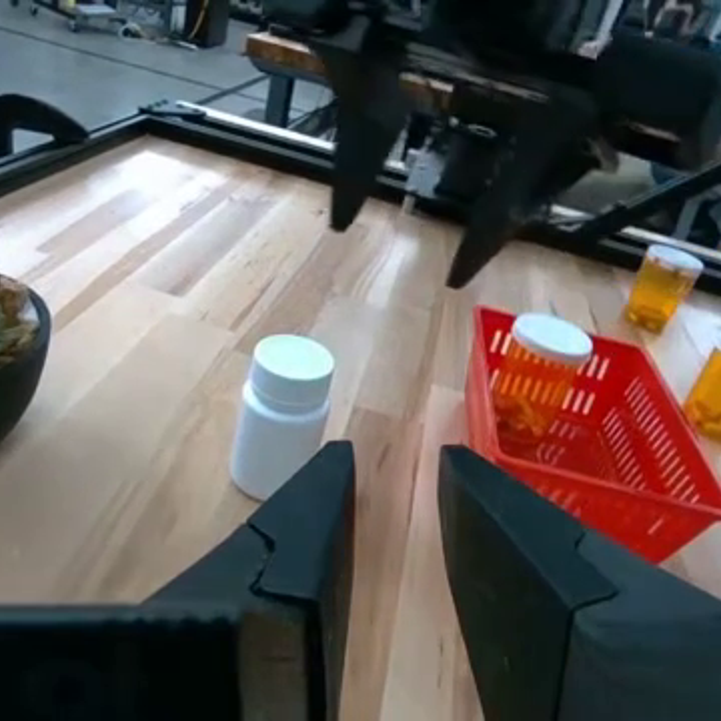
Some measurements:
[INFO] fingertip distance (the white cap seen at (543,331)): 27.3 centimeters
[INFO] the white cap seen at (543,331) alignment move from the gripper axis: right 10.0 centimeters, down 4.9 centimeters
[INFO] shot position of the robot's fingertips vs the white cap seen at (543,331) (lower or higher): lower
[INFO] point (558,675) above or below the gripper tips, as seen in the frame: below
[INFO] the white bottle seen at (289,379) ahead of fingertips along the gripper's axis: 15.1 centimeters
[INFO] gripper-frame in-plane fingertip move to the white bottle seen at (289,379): left 3.3 centimeters, down 4.0 centimeters
